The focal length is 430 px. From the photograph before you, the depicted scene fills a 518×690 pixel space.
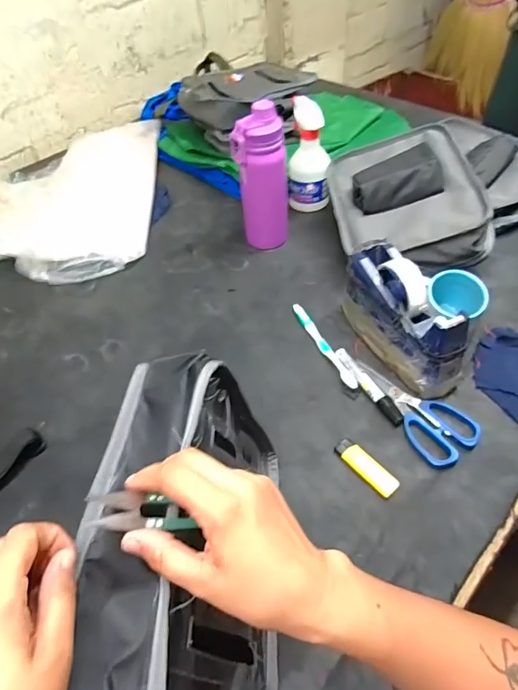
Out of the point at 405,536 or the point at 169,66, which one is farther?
the point at 169,66

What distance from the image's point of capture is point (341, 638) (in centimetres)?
24.1

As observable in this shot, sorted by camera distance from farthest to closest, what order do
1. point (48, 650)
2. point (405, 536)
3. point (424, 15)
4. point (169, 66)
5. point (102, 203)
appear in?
point (424, 15) > point (169, 66) > point (102, 203) > point (405, 536) > point (48, 650)

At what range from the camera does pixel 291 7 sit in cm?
129.9

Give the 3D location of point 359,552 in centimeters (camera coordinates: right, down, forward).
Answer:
(10.3, 21.4, 44.5)

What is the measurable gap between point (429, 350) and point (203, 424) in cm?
31.1

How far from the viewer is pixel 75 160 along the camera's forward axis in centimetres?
100.6

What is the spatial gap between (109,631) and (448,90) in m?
2.033

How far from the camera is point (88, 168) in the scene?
3.238 feet

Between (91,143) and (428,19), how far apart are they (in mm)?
1732

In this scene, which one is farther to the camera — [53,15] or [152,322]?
[53,15]

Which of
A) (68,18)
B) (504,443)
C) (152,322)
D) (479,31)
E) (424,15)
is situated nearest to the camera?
(504,443)

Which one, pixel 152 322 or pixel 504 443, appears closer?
pixel 504 443

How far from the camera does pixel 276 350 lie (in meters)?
0.639

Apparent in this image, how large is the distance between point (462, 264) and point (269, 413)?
377 mm

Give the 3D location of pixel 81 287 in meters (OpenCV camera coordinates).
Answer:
(-0.318, -0.103, 0.771)

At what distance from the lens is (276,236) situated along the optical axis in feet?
2.513

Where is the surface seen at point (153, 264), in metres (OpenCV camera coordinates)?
(-0.197, -0.150, 0.801)

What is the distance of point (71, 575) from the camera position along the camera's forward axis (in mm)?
258

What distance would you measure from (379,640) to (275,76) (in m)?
1.187

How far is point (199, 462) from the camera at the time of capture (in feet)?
0.877

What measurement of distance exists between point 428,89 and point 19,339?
5.894ft

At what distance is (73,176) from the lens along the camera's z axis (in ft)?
3.174
